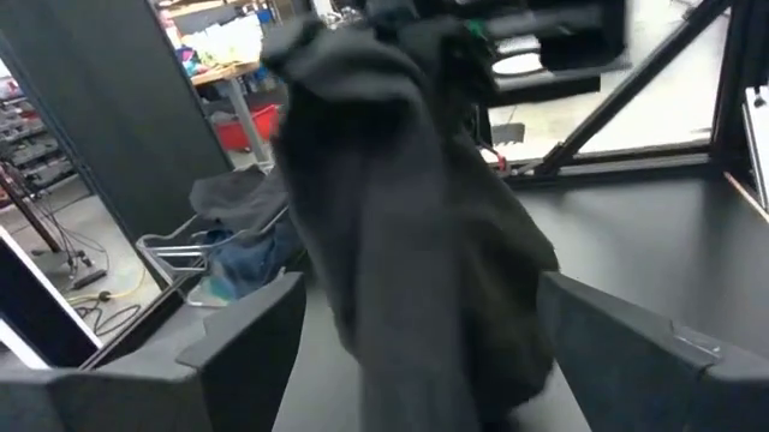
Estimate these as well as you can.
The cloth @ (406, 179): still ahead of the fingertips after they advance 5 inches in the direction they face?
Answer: No
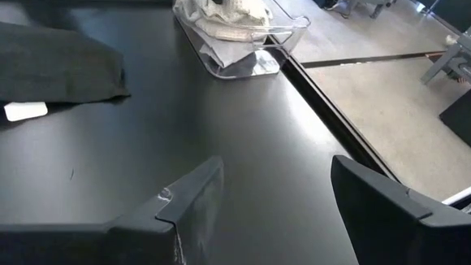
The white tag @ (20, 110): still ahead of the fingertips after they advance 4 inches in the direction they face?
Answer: Yes
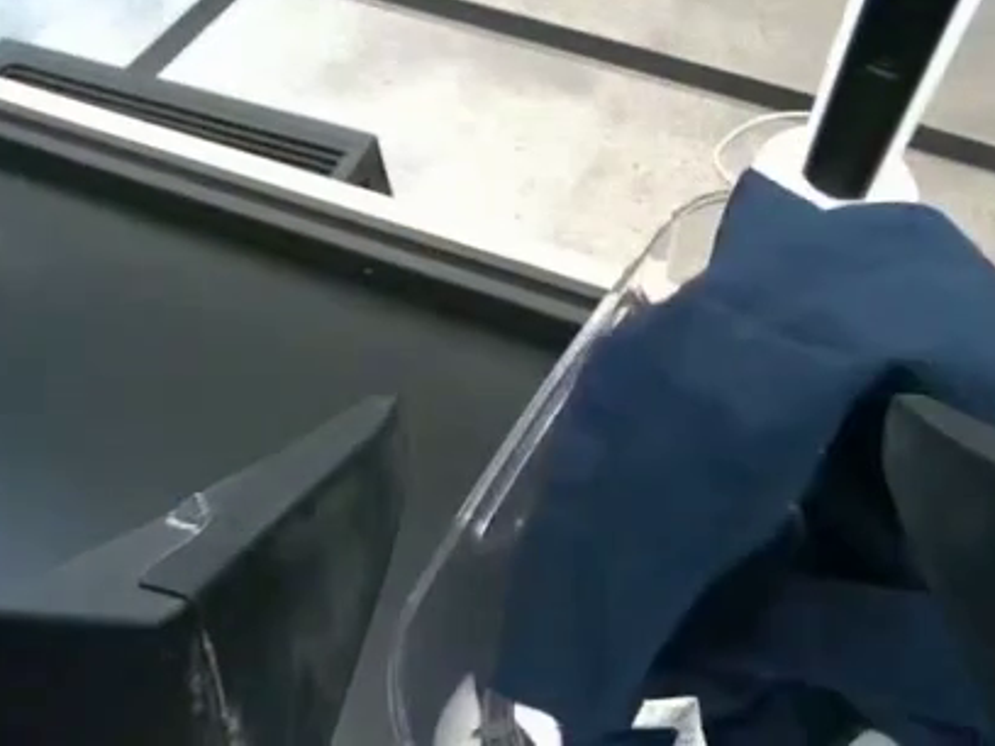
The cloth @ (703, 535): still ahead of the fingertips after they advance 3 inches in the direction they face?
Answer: No
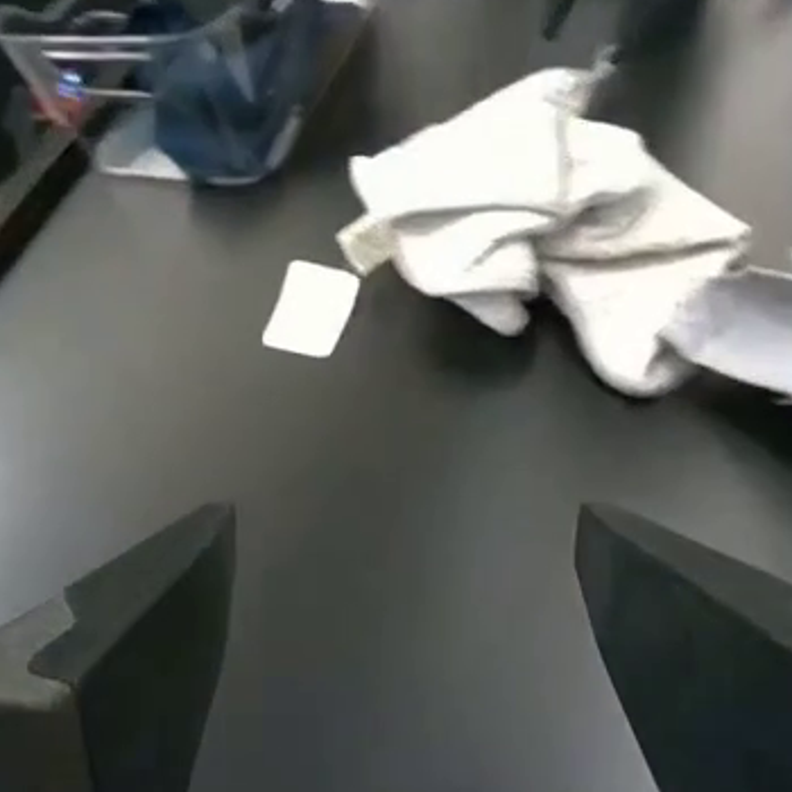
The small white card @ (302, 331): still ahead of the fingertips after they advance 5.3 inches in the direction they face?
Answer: Yes
